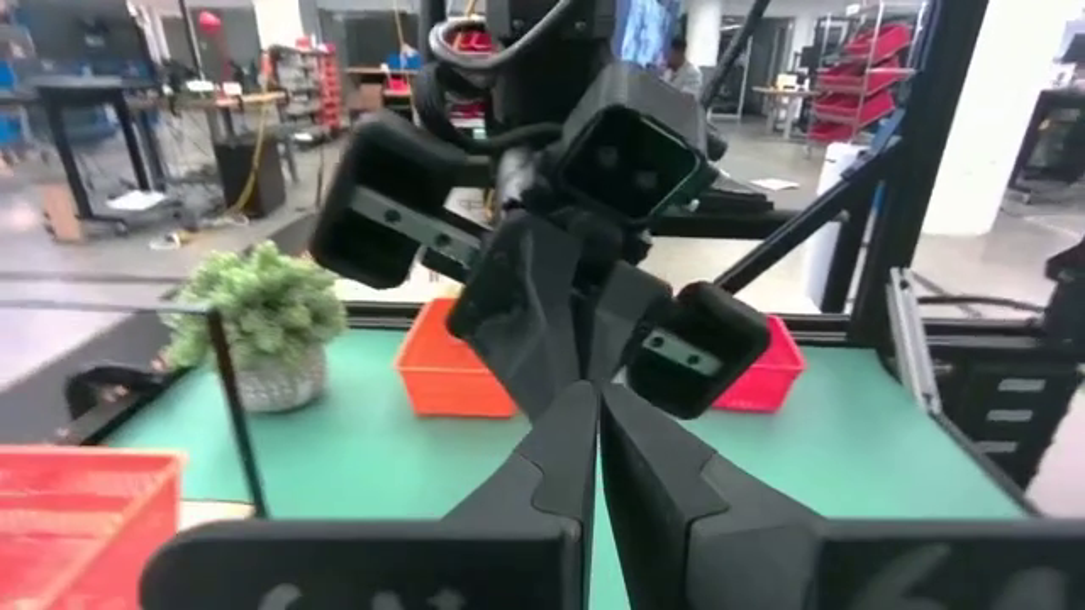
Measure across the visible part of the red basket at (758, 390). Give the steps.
Physical size ≈ 8.8 cm
Edges: (744, 410), (791, 335)
Size in pixels = sqrt((791 - 744)^2 + (410 - 335)^2) = 89 px
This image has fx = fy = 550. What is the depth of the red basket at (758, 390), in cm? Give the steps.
Distance = focal length * physical size / size in pixels = 550 * 8.8 / 89 = 54.4 cm
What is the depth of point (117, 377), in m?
0.510
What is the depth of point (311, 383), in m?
0.501
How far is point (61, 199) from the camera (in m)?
3.176
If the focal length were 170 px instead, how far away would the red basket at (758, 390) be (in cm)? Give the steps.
Distance = focal length * physical size / size in pixels = 170 * 8.8 / 89 = 16.8 cm
